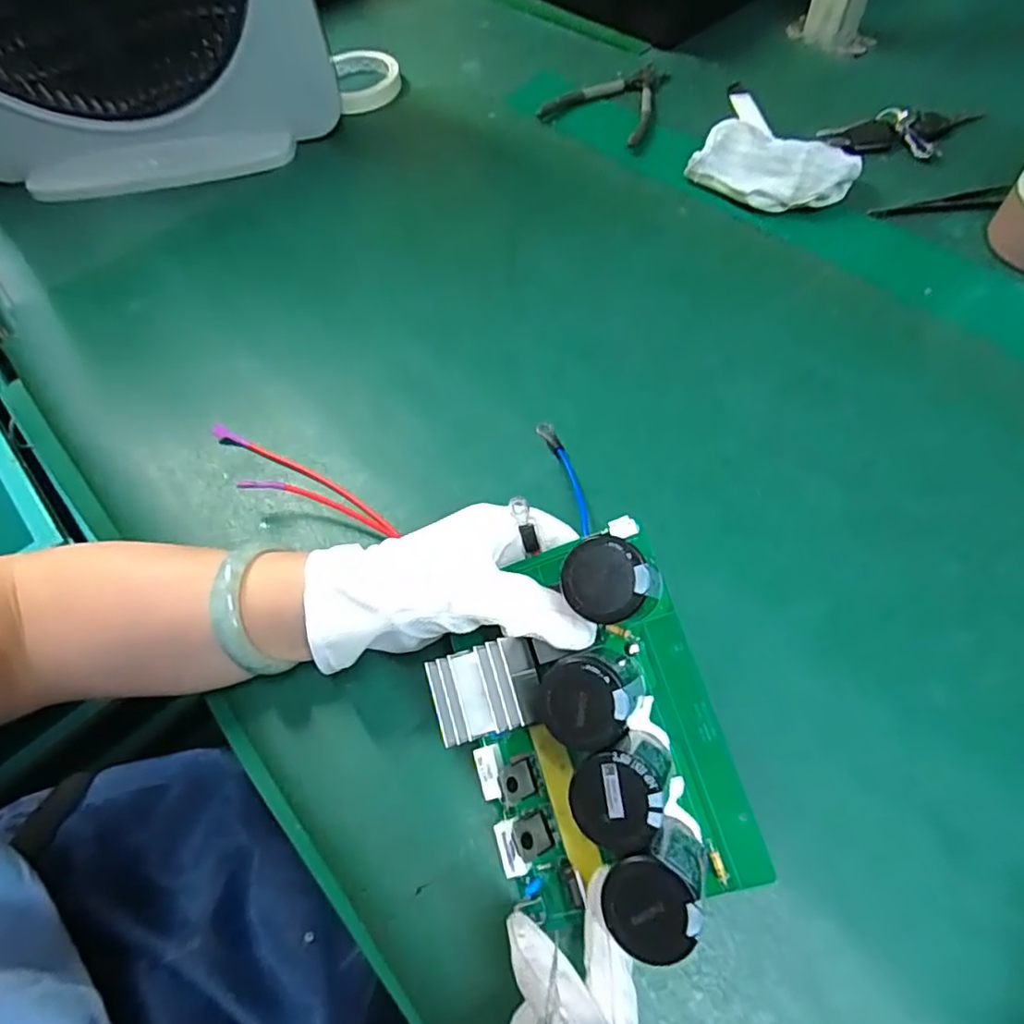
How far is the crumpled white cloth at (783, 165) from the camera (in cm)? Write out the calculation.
Opposite edges: (696, 151), (848, 192)
Actual size across the view ≈ 13.1 cm
Apparent size = sqrt((848 - 696)^2 + (192 - 151)^2) = 157 px
Focal length ≈ 610 px
Distance = focal length * actual size / apparent size = 610 * 13.1 / 157 = 50.9 cm
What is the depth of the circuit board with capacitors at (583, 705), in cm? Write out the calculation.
Opposite edges: (539, 426), (737, 890)
Actual size across the view ≈ 21.3 cm
Apparent size = sqrt((737 - 539)^2 + (890 - 426)^2) = 504 px
Distance = focal length * actual size / apparent size = 610 * 21.3 / 504 = 25.8 cm
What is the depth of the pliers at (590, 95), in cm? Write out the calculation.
Opposite edges: (542, 105), (646, 137)
Actual size across the view ≈ 10.7 cm
Apparent size = sqrt((646 - 542)^2 + (137 - 105)^2) = 109 px
Distance = focal length * actual size / apparent size = 610 * 10.7 / 109 = 59.9 cm
